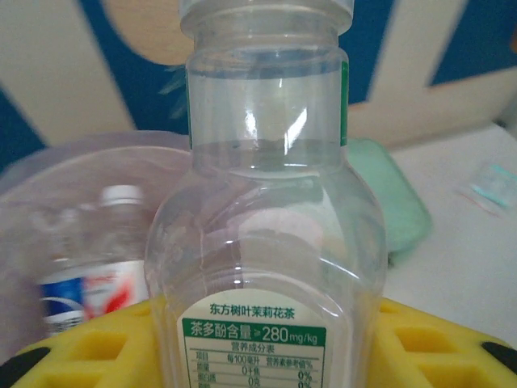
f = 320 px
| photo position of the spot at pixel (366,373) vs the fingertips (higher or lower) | Lower |
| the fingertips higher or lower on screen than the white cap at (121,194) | Lower |
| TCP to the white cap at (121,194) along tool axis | 7.5in |
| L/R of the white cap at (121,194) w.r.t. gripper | Left |
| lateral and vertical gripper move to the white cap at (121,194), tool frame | Left 5.0in, then down 2.1in |
